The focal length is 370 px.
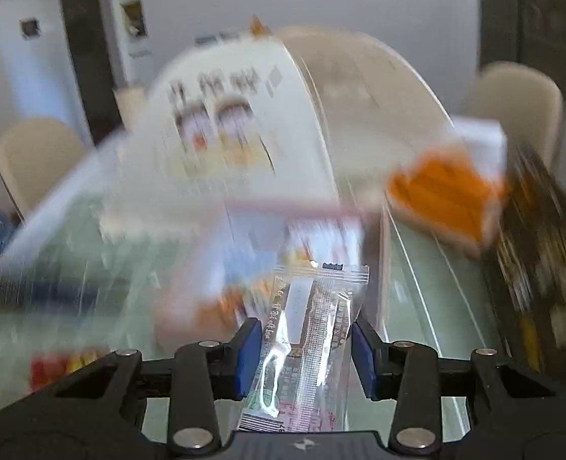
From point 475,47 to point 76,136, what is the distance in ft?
6.377

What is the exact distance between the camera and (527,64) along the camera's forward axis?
1.254m

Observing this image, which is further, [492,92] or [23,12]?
[23,12]

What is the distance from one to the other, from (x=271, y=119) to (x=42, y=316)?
0.405 meters

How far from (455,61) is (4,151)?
2.058 metres

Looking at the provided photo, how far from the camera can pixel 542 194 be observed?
0.864 ft

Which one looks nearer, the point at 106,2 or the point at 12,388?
the point at 12,388

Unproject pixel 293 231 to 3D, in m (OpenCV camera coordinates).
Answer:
(0.012, 0.001, 0.433)

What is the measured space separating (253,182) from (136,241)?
196mm

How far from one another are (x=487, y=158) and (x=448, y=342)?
0.215 meters

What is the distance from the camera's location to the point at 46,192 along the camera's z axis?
106.1cm

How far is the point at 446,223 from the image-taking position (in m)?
0.434

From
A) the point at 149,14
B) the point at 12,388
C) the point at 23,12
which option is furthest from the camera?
the point at 23,12

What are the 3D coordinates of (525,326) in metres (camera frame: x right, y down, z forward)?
(0.199, 0.079, 0.260)

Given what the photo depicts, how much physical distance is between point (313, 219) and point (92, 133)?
3444 mm

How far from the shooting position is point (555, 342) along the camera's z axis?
21.5 centimetres

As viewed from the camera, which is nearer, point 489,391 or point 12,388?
point 489,391

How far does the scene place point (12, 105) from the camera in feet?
6.854

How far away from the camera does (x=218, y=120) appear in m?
0.523

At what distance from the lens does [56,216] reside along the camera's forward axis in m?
0.643

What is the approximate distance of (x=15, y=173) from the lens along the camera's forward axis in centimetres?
96.1

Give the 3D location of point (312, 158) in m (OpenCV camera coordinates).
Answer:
(0.038, -0.092, 0.483)

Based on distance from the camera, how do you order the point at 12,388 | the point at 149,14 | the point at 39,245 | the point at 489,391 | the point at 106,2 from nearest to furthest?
the point at 489,391
the point at 12,388
the point at 39,245
the point at 149,14
the point at 106,2
